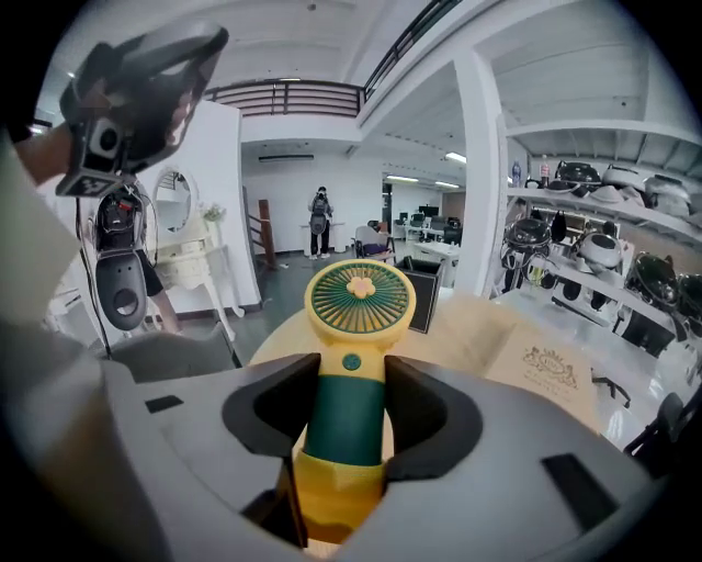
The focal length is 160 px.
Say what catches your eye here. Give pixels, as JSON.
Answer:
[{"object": "fan", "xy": [354, 329]}]

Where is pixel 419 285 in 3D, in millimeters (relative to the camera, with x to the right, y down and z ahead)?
(115, 13, 274)

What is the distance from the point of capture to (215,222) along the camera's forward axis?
1.236 m

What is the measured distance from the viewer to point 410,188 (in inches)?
177.27

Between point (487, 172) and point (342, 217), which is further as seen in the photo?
point (342, 217)

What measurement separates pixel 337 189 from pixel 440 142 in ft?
8.475

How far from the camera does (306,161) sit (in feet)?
11.303

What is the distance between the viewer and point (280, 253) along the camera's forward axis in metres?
4.093

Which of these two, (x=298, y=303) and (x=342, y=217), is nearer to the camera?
(x=298, y=303)

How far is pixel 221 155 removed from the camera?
1.074 m

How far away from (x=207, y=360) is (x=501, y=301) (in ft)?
5.931

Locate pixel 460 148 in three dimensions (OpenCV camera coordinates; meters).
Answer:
(2.340, -2.811, 2.710)

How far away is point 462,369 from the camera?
213 mm

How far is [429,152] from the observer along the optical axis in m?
3.130

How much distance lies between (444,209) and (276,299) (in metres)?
5.667

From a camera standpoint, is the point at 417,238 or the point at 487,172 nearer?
the point at 487,172

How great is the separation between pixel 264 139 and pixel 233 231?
2.167 metres

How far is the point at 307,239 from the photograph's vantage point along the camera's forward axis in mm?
3953
